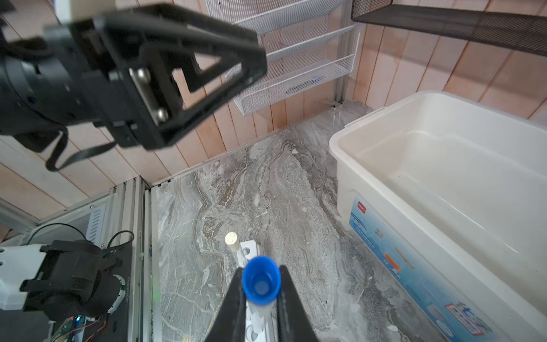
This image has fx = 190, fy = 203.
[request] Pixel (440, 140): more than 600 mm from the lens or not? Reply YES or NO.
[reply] NO.
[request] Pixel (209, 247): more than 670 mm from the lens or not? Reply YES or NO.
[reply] NO.
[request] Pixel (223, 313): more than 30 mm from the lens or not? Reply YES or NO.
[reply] YES.
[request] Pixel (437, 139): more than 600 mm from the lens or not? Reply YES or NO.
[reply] NO.
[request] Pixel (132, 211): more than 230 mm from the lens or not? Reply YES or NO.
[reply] YES.
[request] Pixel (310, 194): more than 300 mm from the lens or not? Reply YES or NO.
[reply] YES.
